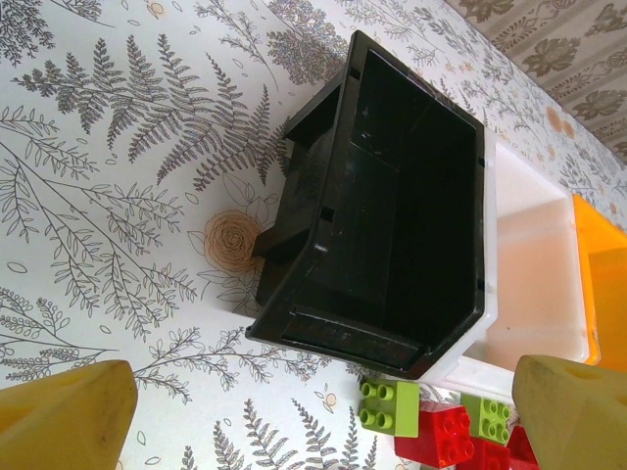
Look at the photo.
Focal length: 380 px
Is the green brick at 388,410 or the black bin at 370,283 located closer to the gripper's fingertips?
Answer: the green brick
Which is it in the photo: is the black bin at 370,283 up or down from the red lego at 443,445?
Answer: up
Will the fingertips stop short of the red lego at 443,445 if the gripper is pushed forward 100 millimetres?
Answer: no
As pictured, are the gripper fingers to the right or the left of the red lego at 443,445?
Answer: left
